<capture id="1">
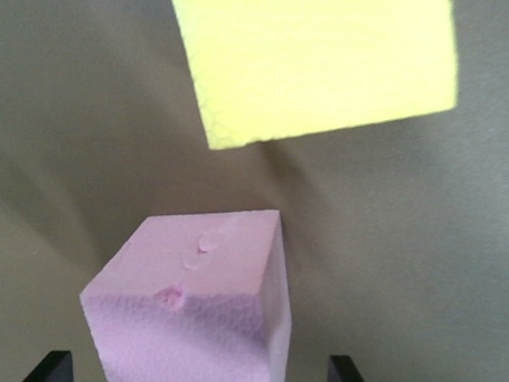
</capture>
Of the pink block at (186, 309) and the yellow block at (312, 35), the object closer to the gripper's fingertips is the pink block.
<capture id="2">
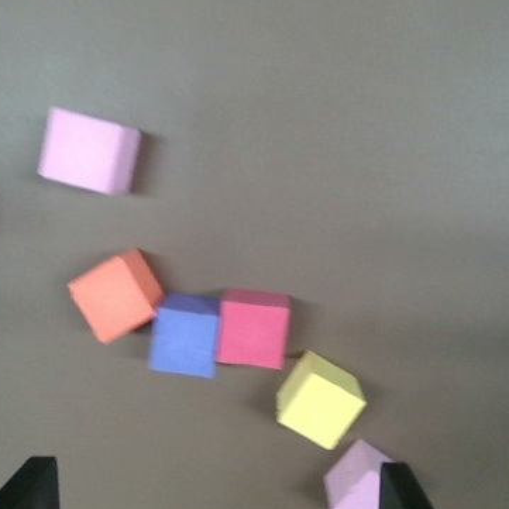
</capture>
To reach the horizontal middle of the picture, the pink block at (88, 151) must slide right.
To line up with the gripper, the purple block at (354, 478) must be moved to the left in this image.
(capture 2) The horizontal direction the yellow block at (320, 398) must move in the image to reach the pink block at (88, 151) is left.
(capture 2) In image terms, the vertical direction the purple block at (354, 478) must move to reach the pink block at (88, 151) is up.
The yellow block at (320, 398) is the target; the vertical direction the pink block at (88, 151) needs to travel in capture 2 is down.
